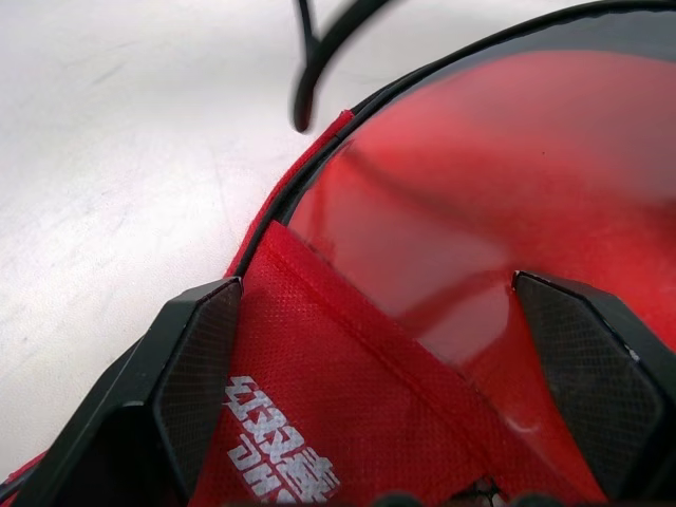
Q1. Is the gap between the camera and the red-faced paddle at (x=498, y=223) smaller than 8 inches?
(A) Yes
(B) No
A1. A

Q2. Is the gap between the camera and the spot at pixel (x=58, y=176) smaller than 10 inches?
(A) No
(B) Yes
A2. B

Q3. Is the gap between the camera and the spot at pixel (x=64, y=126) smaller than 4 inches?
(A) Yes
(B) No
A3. B

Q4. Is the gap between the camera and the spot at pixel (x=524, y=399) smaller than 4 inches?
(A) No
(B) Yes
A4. B

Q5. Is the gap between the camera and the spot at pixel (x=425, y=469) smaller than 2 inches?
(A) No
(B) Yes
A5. A

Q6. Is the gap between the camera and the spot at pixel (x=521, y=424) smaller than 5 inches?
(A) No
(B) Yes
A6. B

